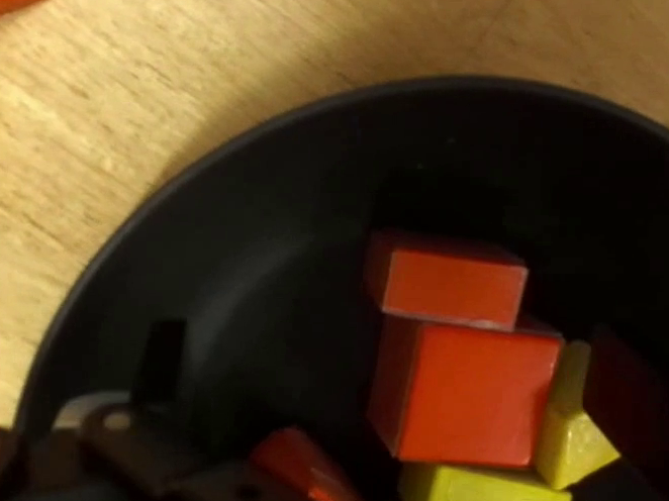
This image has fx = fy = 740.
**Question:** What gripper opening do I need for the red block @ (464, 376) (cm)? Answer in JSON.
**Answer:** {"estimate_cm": 4.3}

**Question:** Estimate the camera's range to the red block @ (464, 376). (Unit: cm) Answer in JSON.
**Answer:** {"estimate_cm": 17.6}

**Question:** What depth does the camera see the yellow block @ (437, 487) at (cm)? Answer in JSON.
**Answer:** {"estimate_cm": 18.5}

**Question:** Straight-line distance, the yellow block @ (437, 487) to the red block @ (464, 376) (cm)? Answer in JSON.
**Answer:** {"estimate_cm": 3.1}

